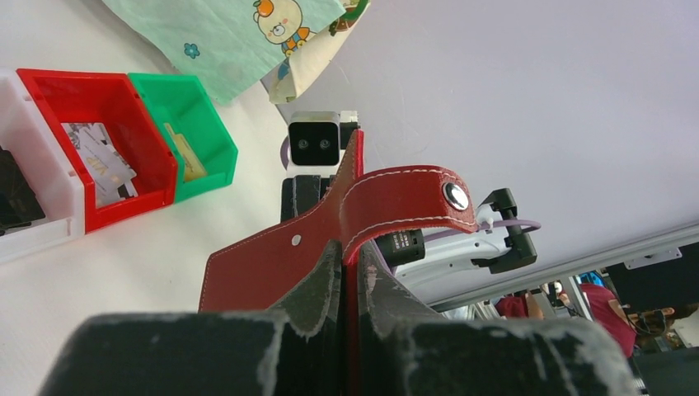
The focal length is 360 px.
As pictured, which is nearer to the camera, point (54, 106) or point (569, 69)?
point (54, 106)

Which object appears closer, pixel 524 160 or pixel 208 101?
pixel 208 101

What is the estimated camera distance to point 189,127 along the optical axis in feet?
1.945

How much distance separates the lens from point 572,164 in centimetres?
76.1

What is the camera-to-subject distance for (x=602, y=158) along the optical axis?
2.425ft

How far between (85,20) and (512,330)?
722 mm

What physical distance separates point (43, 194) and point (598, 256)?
0.995 metres

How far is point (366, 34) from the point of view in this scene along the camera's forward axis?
80.5cm

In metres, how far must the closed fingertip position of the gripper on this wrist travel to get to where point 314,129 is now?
0.160

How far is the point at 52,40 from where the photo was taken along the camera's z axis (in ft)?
1.594

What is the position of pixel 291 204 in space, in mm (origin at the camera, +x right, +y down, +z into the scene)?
(-50, 4, 280)

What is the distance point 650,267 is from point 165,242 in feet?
3.554

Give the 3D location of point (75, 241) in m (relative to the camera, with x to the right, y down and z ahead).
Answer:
(-0.327, 0.050, 0.412)

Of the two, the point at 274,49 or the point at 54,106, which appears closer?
the point at 54,106

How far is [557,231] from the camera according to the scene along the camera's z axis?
0.822 metres

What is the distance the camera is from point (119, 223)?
0.459 metres

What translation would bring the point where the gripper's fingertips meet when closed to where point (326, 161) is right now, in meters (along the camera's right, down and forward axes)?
(-0.022, -0.050, 0.151)

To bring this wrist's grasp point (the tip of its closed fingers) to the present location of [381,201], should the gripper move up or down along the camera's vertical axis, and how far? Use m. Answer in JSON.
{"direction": "up", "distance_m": 0.018}

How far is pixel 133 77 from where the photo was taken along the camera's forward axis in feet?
1.557

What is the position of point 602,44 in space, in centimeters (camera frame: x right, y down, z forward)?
(46.9, -29.4, 67.0)

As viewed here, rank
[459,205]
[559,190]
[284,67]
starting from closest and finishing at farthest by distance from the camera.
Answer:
[459,205] < [284,67] < [559,190]

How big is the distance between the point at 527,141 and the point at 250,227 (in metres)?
0.606

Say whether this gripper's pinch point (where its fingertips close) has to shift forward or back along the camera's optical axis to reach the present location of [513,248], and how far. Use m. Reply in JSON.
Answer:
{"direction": "forward", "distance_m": 0.285}

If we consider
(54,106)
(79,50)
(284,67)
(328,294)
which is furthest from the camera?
(284,67)

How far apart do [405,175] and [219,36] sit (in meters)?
0.532

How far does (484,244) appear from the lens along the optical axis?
42.9 cm

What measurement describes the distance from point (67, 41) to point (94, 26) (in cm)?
6.2
